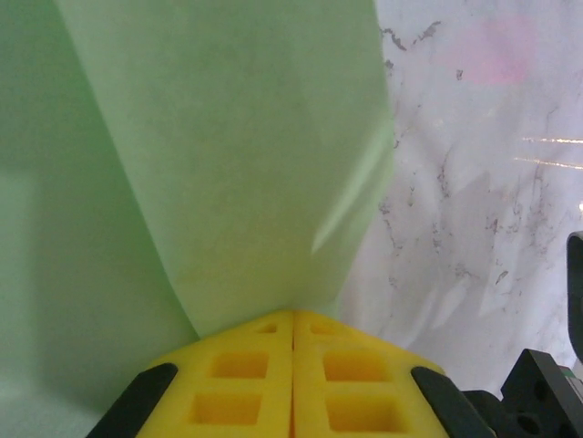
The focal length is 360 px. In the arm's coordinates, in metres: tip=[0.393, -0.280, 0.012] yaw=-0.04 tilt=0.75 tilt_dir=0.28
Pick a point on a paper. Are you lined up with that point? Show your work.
Paper: at (246, 114)
Where the gripper would land if it went straight down: (293, 328)
Gap right in the picture ≈ -0.014 m
Gap up in the picture ≈ 0.054 m
Picture right, in the arm's axes = (cos(yaw), sin(yaw)) = (cos(-0.04), sin(-0.04)) = (0.999, -0.040)
Picture up, in the arm's axes = (-sin(yaw), cos(yaw)) = (0.040, 0.999)
Move = gap right · picture right + gap up · picture up = -0.014 · (0.999, -0.040) + 0.054 · (0.040, 0.999) = (-0.012, 0.055) m
Goal = tip + move = (0.393, -0.280) + (-0.012, 0.055) = (0.381, -0.225) m
Length of the move = √((-0.012)² + 0.055²) = 0.056 m
Lined up (within 0.02 m)? 0.056 ≥ 0.02, so no
